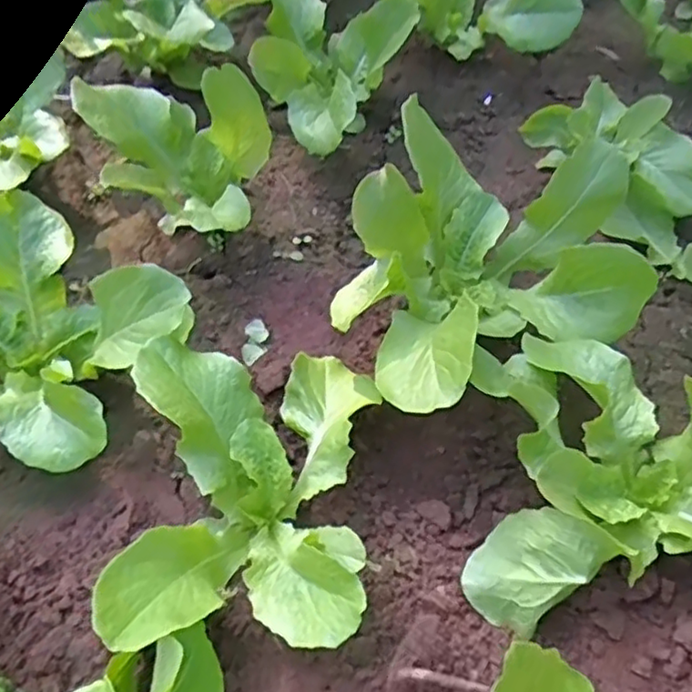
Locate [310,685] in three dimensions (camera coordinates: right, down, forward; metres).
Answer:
(-0.029, 0.277, 0.542)

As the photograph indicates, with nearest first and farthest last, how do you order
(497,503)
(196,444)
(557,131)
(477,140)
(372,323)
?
(196,444), (497,503), (372,323), (557,131), (477,140)

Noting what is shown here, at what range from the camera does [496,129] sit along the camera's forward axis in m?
0.919

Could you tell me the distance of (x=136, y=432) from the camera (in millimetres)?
669

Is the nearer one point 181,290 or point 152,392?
point 152,392

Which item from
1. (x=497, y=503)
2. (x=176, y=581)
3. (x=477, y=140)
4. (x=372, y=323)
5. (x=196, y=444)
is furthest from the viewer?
(x=477, y=140)

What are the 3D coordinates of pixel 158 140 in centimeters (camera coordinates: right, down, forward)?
(-21.6, -23.8, 76.8)

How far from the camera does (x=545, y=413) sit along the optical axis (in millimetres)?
550

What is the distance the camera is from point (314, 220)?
0.816 meters

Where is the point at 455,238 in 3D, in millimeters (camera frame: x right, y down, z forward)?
(117, -115, 705)

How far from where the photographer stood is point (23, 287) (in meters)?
0.661

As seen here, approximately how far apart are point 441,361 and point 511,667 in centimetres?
26.2

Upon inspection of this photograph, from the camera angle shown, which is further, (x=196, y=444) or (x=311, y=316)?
(x=311, y=316)

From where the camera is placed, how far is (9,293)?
0.662m

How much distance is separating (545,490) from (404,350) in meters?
0.175

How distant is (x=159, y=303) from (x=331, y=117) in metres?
0.346

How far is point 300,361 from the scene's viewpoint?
2.107 feet

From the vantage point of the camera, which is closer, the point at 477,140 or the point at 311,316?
the point at 311,316

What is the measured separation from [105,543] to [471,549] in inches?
12.98

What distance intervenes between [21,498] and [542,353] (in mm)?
509

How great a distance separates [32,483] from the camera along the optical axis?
2.101ft

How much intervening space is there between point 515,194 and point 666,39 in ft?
1.041

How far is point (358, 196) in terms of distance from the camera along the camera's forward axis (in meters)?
0.655
